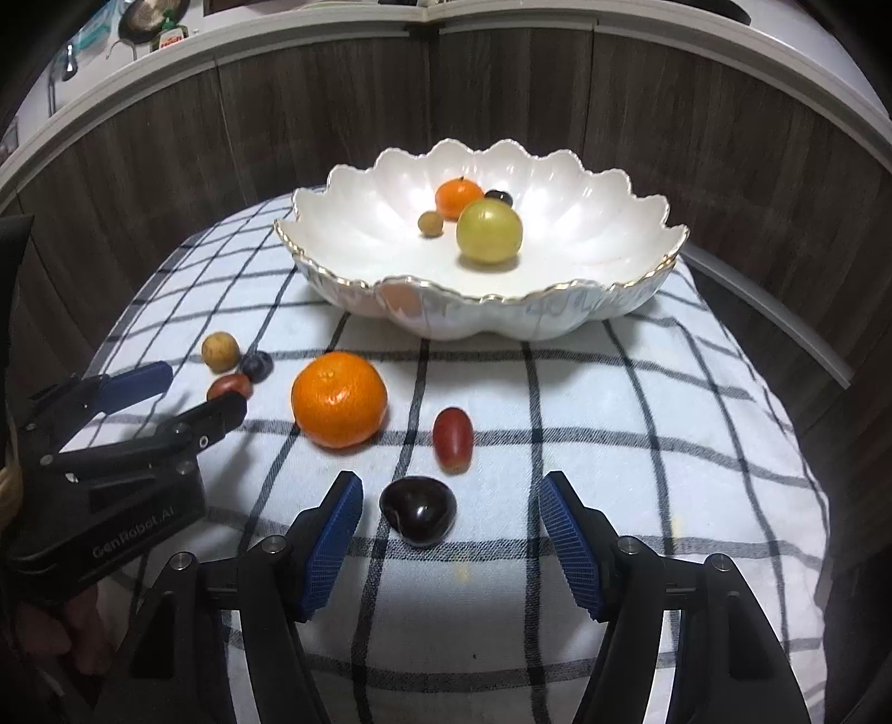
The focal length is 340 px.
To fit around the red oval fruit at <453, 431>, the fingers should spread 0.7 inches.
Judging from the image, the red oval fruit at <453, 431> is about 1.1 inches long.
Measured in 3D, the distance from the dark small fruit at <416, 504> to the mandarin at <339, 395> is 2.1 inches.
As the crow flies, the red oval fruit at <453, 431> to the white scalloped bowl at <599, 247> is 8.1 inches.
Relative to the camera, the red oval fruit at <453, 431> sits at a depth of 5.7 inches.
